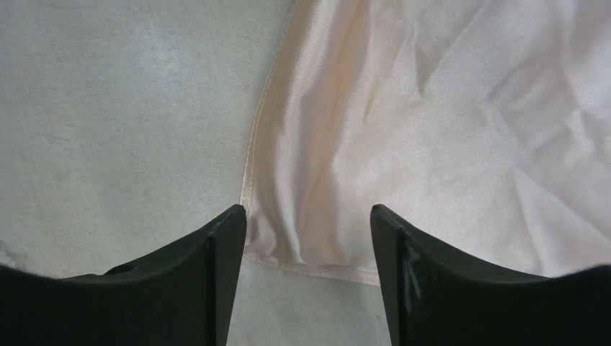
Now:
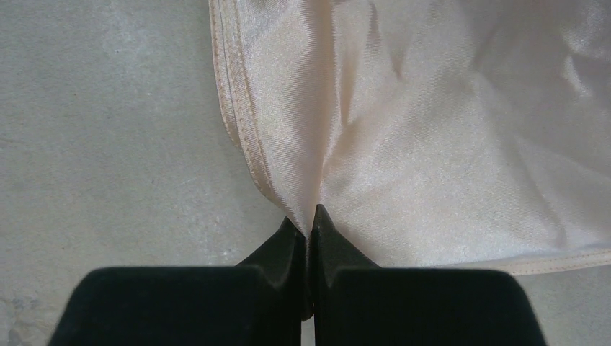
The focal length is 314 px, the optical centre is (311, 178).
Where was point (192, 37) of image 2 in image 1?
[214, 58]
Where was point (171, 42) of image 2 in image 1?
[197, 61]
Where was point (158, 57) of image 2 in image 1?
[185, 73]
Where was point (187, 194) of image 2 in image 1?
[200, 193]
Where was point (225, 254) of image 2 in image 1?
hidden
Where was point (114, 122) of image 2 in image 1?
[144, 126]
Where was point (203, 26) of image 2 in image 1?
[225, 49]
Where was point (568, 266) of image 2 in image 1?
hidden
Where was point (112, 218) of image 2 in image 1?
[134, 210]
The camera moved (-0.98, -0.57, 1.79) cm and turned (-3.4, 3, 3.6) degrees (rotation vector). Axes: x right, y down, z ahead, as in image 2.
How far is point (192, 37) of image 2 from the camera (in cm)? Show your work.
Same point in image 1: (214, 58)
Lens distortion: small
With the camera's turn undone = (214, 58) rotated by (3.4, -3, -3.6) degrees = (185, 41)
Parallax in x = 185 - 192 = -7 px, too small to triangulate
Estimated depth ≈ 14.7 cm
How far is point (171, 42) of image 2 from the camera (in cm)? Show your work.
Same point in image 1: (197, 61)
Lens distortion: small
With the camera's turn undone = (197, 61) rotated by (3.4, -3, -3.6) degrees = (167, 45)
Parallax in x = 167 - 171 = -4 px, too small to triangulate
Estimated depth ≈ 14.7 cm
